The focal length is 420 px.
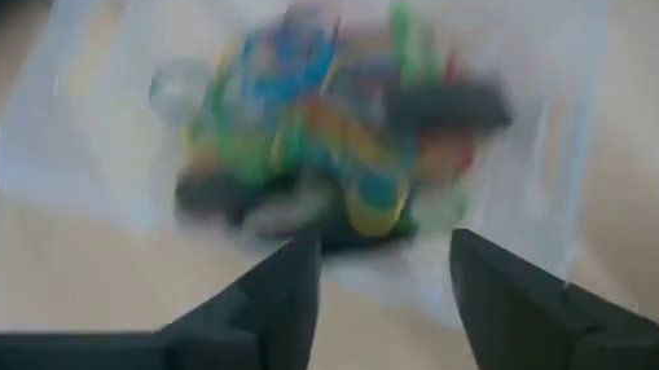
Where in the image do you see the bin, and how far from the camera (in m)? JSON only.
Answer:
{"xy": [66, 145], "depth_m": 0.233}

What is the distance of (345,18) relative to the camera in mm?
236

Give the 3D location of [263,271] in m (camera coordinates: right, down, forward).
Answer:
(-0.012, 0.016, 0.078)

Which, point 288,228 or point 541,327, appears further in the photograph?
point 288,228

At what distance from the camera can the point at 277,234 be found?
0.207 m

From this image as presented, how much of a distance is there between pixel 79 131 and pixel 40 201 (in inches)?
1.68

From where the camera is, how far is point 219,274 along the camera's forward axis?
0.681 feet

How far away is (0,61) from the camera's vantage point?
0.251 metres

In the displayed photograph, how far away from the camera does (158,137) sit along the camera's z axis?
228mm

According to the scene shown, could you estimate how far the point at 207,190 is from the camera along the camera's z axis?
0.671ft

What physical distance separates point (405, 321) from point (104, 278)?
151 mm

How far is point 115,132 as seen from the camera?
232 millimetres

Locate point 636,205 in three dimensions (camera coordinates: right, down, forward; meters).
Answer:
(0.147, 0.010, 0.197)

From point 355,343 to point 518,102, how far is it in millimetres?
146

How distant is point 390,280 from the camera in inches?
7.85

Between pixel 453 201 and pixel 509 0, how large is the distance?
0.120 meters

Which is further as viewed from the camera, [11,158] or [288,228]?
[11,158]

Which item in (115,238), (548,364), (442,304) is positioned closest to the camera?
(548,364)
